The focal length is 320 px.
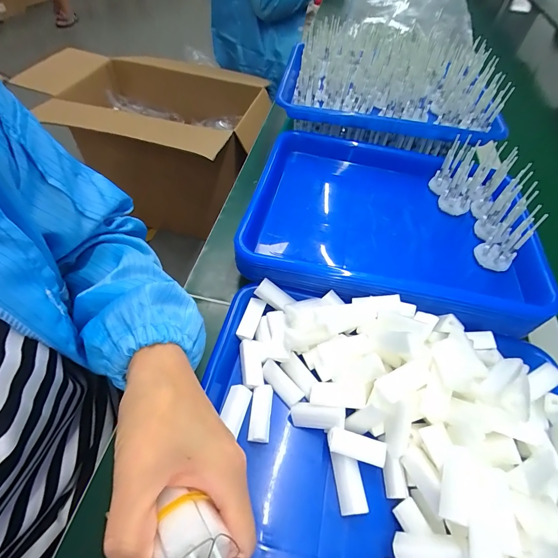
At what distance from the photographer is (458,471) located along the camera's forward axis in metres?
0.22

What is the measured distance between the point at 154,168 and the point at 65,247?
0.94m

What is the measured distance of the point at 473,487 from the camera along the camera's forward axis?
0.686 feet

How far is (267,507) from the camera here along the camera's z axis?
252mm

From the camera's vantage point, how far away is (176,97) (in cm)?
129.3

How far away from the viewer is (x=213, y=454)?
18.1cm

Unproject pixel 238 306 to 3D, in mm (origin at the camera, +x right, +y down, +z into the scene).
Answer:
(-42, 29, 336)

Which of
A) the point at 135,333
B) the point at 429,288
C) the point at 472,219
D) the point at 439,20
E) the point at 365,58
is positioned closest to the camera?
the point at 135,333

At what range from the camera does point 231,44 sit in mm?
1355

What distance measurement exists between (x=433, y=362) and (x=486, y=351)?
7.9cm

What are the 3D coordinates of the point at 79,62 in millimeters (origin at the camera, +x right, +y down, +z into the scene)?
(-753, -817, 1207)

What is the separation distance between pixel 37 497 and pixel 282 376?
0.20 m

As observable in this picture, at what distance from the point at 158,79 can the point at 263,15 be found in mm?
469

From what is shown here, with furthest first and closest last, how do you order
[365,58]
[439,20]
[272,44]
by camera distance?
[272,44] → [439,20] → [365,58]

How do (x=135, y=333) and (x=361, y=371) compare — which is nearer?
(x=135, y=333)

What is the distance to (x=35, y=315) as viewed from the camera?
19.9 cm

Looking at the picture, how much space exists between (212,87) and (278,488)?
1406 mm

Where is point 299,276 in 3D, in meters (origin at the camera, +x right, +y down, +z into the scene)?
(0.021, -0.002, 0.335)

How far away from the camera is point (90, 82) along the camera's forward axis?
1250 millimetres

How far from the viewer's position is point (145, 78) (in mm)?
1246

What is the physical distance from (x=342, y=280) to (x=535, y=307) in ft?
0.59

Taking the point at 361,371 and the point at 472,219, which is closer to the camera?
the point at 361,371

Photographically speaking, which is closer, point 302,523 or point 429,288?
point 302,523
